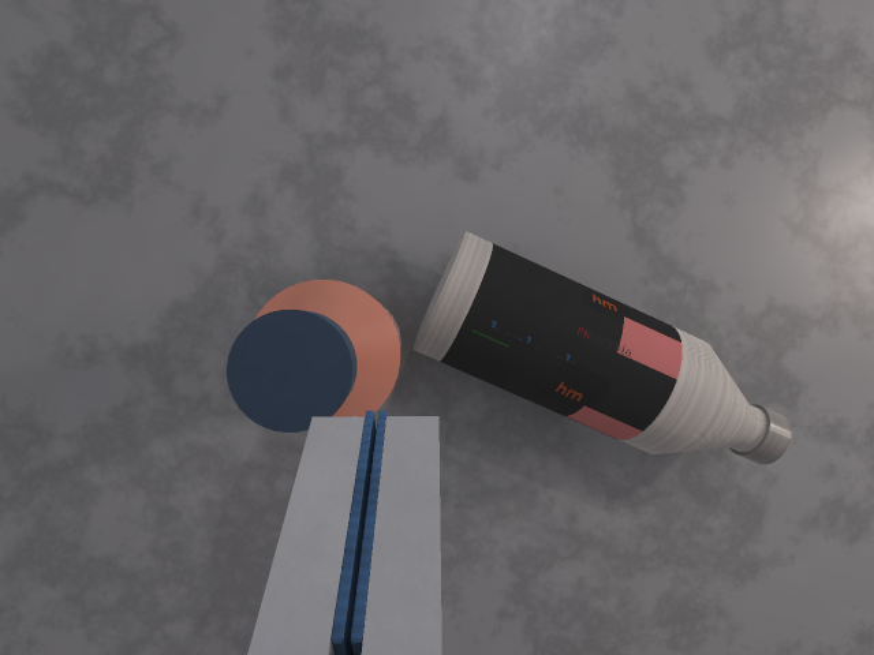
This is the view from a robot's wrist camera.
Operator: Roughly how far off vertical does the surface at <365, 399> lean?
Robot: 22 deg.
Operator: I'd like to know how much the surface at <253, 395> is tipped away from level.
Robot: 0 deg.
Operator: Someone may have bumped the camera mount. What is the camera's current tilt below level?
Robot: 86 deg.
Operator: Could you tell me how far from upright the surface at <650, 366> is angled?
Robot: 80 deg.
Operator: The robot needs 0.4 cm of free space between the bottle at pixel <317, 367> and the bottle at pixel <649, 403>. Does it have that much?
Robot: Yes.
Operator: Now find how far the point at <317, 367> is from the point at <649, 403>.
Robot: 17.6 cm.
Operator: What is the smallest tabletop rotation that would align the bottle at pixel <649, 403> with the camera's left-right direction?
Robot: 24 deg.
